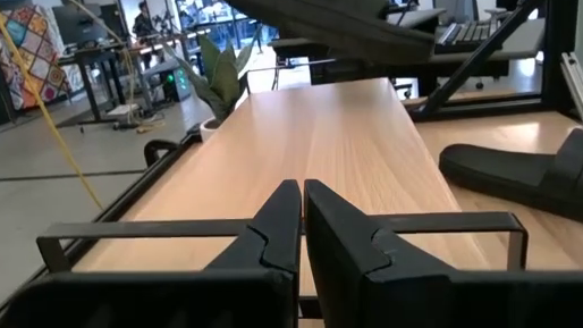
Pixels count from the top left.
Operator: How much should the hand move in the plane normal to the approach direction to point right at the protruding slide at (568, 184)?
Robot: To line the gripper up with the protruding slide at (568, 184) in its own frame, it should move 12.1 inches to the right and 5.1 inches down.
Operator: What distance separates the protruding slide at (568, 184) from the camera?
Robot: Around 14.9 inches.
